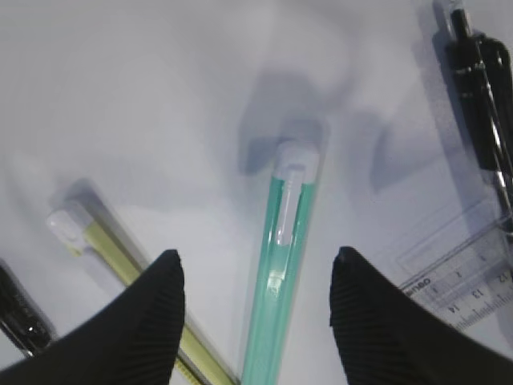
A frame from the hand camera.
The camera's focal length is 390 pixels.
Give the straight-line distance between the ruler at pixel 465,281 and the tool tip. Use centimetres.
8.0 centimetres
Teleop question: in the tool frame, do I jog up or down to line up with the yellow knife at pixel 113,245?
Down
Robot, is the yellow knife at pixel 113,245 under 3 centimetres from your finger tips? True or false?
False
